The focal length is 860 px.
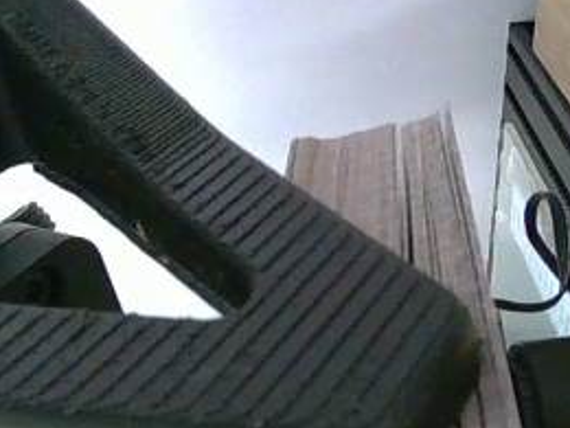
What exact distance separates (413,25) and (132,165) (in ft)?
1.689

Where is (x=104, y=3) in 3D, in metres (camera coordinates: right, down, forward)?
(-0.111, -0.130, 0.553)

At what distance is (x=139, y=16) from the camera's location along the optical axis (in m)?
0.559

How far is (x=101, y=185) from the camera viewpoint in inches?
3.28

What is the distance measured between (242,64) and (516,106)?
186mm

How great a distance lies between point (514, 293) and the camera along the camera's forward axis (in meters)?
0.608

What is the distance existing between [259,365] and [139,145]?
1.13 inches

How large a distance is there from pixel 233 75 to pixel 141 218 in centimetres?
51.4

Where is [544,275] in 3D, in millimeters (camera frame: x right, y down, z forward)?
(162, 38, 519)

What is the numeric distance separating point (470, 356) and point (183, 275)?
2.8 centimetres

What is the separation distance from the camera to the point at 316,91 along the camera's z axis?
592mm

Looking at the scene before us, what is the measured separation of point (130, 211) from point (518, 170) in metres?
0.516

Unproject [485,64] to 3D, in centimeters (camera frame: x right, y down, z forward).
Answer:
(13.9, -10.3, 58.4)

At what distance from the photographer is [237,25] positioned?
0.563 metres

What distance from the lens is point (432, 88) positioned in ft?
1.949

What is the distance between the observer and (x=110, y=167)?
80 mm

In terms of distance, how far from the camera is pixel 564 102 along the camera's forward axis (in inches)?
18.48

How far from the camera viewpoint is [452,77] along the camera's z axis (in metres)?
0.589
